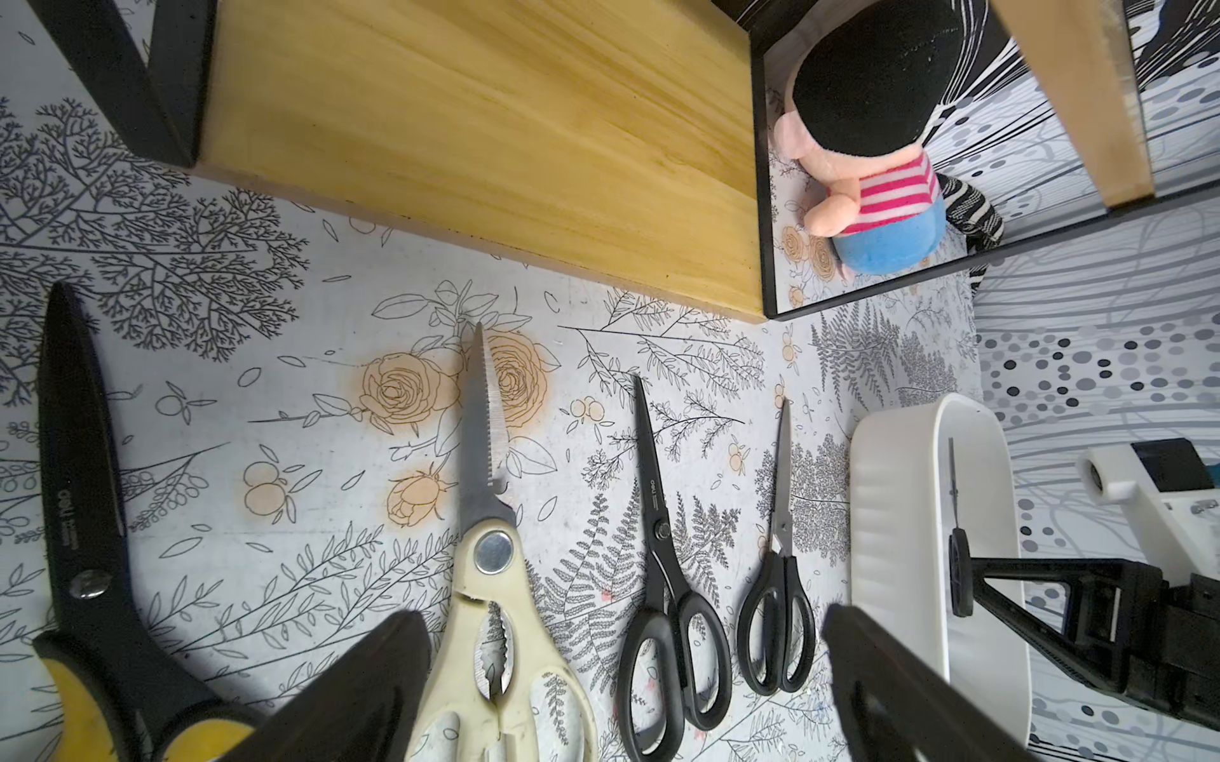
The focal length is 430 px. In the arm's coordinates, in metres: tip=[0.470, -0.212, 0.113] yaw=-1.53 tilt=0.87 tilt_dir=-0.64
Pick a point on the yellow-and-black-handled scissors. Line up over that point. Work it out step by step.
Yellow-and-black-handled scissors: at (142, 710)
Where the gripper would land: (483, 557)
Error right in the image ≈ -0.087 m
Error up in the image ≈ -0.025 m
Image right, in the arm's axes = (cos(yaw), sin(yaw)) = (cos(-1.53), sin(-1.53)) = (0.041, -0.999)
Image up, in the arm's axes = (-sin(yaw), cos(yaw)) = (0.999, 0.041)
Move = error right × image right + error up × image up = -0.087 × (0.041, -0.999) + (-0.025) × (0.999, 0.041) = (-0.029, 0.086) m
New position = tip + move = (0.470, -0.212) + (-0.029, 0.086) = (0.441, -0.126) m
Length of the move = √((-0.029)² + 0.086²) = 0.091 m
Lined up before moving (within 0.02 m)? 0.091 ≥ 0.02, so no
